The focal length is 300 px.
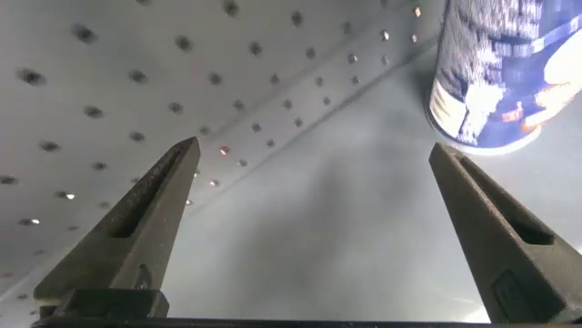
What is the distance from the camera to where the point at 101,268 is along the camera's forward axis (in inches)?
2.73

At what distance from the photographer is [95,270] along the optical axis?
0.07m

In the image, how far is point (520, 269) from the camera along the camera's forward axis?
76 millimetres

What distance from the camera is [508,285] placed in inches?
3.16

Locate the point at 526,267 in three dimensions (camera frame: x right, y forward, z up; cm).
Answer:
(5.9, 7.4, -2.5)

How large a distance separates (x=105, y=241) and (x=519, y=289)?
0.353 feet

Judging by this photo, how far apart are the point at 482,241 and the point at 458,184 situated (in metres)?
0.02

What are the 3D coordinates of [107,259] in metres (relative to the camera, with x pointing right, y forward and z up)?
(-0.045, 0.071, -0.022)

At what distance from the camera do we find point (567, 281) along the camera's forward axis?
6.8 centimetres

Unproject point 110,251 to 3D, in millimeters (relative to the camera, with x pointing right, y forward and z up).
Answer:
(-45, 74, -21)

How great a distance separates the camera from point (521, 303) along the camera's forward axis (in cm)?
7.5

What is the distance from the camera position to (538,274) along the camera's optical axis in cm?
7.0

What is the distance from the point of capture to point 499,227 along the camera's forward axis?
0.276 feet

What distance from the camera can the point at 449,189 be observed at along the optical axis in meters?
0.11
